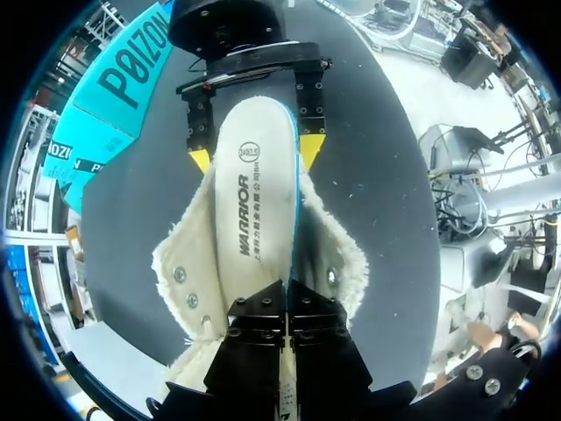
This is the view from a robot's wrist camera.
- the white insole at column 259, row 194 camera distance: 10.8 cm
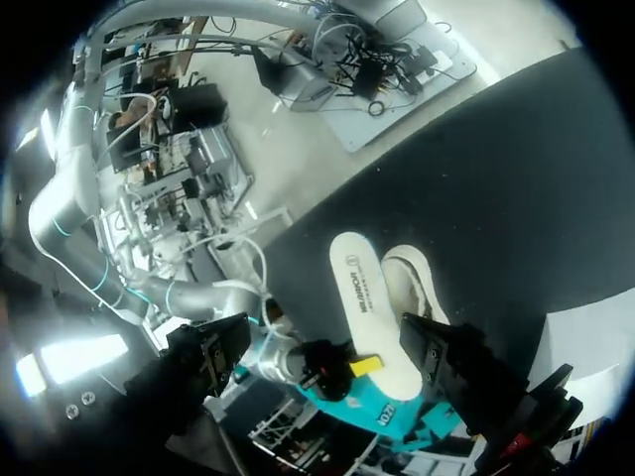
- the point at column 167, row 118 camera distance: 130.6 cm
